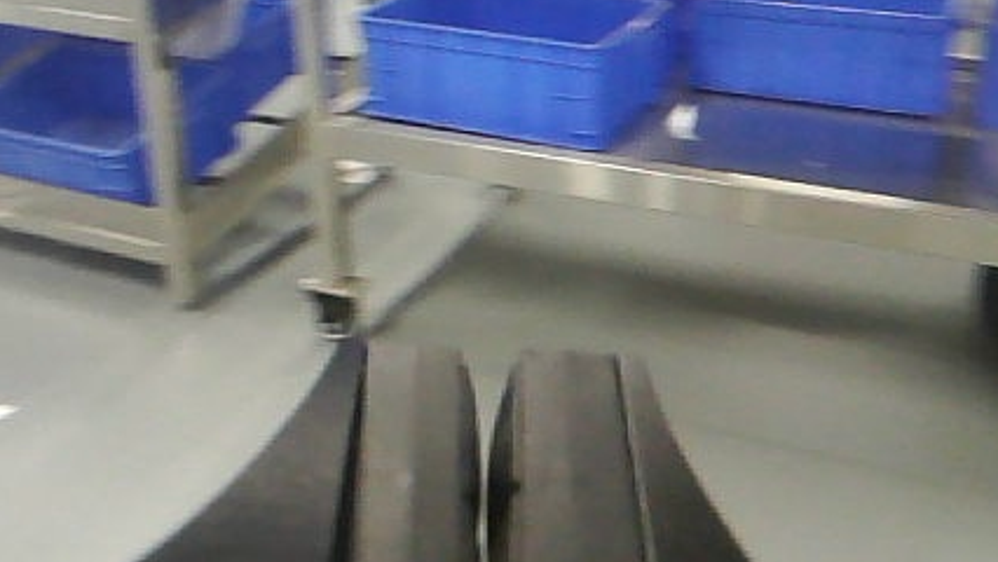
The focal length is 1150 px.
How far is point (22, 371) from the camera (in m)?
1.81
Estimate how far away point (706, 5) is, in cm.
183.5
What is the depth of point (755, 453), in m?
1.64
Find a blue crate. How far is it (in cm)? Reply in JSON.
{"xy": [814, 36], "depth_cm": 179.2}
